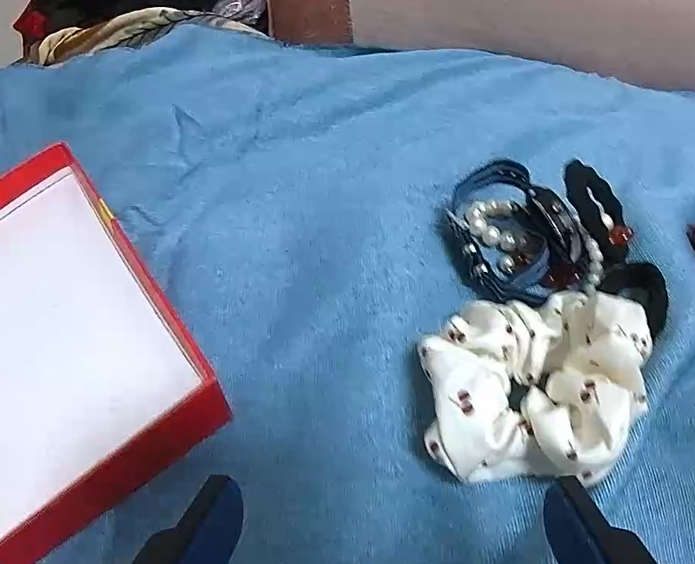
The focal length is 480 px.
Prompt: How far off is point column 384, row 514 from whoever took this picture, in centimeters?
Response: It's about 14.9 cm away.

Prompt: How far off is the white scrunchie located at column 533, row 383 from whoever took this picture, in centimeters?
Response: It's about 16.1 cm away.

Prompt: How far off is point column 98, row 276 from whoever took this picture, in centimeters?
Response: It's about 23.1 cm away.

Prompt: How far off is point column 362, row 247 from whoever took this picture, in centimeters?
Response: It's about 23.6 cm away.

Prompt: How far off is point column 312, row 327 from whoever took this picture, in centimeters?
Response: It's about 20.5 cm away.

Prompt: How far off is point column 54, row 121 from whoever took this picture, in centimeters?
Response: It's about 40.3 cm away.

